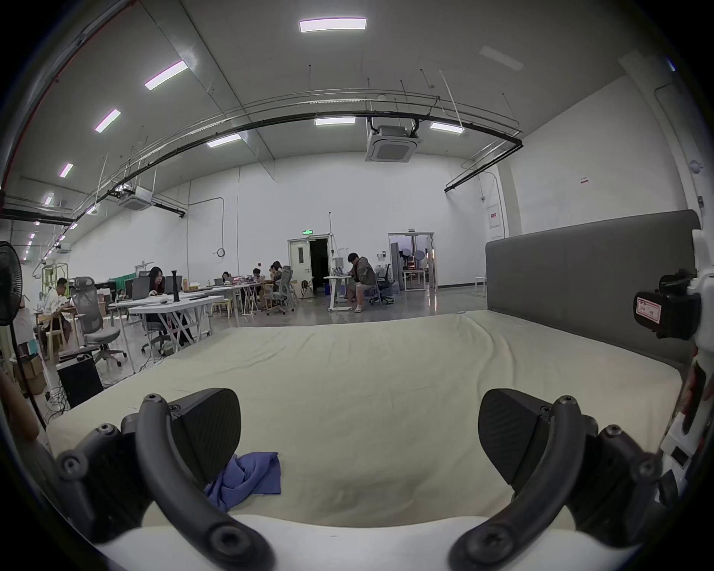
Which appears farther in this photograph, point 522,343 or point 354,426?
point 522,343

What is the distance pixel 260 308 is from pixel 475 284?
7.281 m

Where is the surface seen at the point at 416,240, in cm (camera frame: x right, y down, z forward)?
(212.8, -163.9, 731.5)

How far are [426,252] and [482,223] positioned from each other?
272.6cm

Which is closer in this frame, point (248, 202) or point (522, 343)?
point (522, 343)

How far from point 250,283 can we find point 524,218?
29.146 ft

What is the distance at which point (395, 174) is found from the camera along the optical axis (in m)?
6.954

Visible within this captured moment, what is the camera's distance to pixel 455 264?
7357 mm

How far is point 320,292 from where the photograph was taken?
24.696ft

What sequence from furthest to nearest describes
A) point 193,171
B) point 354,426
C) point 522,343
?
point 193,171, point 522,343, point 354,426

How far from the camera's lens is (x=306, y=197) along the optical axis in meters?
6.822

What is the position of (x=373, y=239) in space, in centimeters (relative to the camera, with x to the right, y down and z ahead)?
(56.3, -159.6, 710.6)

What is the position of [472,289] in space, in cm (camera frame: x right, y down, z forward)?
(401.6, 9.6, 671.6)

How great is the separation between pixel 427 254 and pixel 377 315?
4.442 metres

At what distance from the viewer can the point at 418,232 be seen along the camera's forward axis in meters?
7.185

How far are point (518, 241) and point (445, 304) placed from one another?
3.658 metres

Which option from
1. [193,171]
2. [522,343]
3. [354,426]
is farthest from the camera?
[193,171]

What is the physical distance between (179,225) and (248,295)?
5525mm

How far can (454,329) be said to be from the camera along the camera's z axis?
3.476ft

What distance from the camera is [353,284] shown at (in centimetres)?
460.8

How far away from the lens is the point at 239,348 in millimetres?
944

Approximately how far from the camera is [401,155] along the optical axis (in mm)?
3952

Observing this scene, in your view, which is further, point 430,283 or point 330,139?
point 430,283
